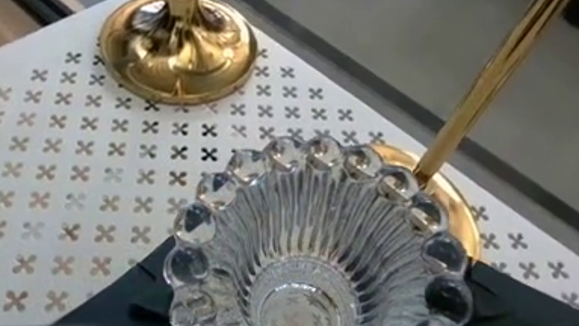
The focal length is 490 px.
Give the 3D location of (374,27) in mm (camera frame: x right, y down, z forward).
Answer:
(327, -530, 1924)

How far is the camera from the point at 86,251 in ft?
0.496

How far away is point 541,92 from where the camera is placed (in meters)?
1.896

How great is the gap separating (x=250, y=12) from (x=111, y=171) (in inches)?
69.07

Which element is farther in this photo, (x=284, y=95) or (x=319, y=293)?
(x=284, y=95)

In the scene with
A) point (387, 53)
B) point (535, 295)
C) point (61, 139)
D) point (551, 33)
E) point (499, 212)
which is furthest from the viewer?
point (551, 33)

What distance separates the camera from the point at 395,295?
73mm

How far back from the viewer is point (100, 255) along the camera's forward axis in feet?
0.497

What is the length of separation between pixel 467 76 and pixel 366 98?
1.472ft

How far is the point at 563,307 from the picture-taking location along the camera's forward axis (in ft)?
0.213

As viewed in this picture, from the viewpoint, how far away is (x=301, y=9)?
74.84 inches

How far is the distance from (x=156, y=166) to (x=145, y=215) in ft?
0.065

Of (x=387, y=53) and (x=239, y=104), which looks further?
(x=387, y=53)

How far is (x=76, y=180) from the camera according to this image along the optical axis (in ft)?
0.539

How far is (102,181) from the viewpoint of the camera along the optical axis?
16.6 centimetres

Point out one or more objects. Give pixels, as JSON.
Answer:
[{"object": "clear ribbed glass holder", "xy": [304, 281]}]

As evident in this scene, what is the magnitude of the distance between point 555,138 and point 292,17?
1.029m

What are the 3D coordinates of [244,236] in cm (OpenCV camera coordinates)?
(-0.7, 1.1, 7.5)
